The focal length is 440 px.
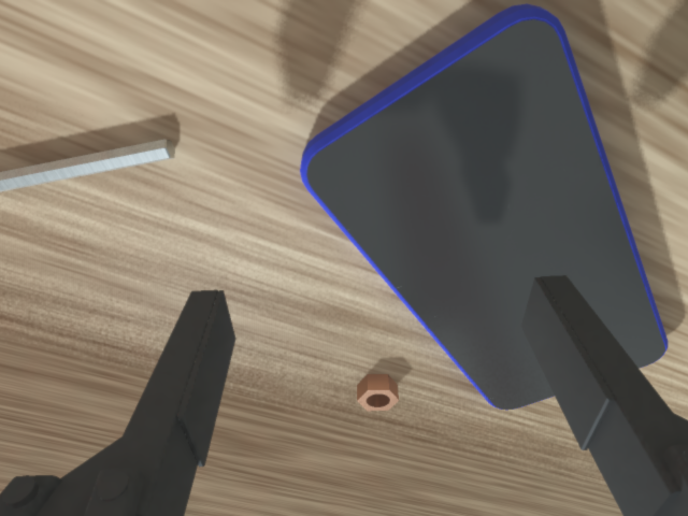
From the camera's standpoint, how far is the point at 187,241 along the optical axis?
148mm

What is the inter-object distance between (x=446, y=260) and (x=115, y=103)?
0.350 ft

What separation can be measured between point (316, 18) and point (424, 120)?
0.036 meters

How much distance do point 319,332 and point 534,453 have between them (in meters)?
0.152

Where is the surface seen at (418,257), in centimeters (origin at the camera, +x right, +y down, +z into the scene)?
(2.4, 0.0, 14.2)

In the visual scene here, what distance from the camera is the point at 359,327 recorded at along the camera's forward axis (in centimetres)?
17.5

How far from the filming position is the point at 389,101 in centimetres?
11.0

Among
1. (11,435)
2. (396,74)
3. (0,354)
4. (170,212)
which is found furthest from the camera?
(11,435)

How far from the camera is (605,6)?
0.340 ft

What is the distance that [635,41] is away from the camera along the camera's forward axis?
0.108 metres

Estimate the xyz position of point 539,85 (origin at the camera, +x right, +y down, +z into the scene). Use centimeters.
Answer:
(4.8, -4.2, 10.7)

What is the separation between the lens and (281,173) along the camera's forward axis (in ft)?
0.432

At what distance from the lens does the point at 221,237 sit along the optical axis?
147 millimetres

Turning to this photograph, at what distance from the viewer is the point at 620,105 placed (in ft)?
0.389

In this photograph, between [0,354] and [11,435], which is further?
[11,435]

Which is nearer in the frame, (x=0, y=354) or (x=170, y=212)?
(x=170, y=212)

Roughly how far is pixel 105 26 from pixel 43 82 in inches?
0.97
